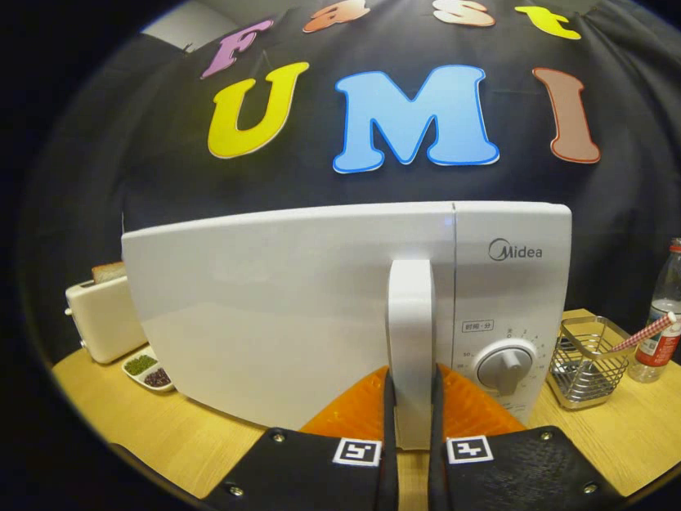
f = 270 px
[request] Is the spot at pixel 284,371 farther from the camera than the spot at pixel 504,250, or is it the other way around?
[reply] spot at pixel 284,371
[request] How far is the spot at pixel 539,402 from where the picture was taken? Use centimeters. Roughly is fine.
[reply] 19
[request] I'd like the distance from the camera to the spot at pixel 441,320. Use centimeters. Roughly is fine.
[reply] 13
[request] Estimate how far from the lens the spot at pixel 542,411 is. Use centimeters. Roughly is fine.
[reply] 17
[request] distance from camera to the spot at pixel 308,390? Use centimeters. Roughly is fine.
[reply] 17
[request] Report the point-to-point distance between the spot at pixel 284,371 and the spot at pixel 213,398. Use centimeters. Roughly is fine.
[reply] 13
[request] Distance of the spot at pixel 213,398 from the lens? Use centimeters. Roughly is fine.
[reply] 21
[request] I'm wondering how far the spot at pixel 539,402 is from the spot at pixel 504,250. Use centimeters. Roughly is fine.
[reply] 24
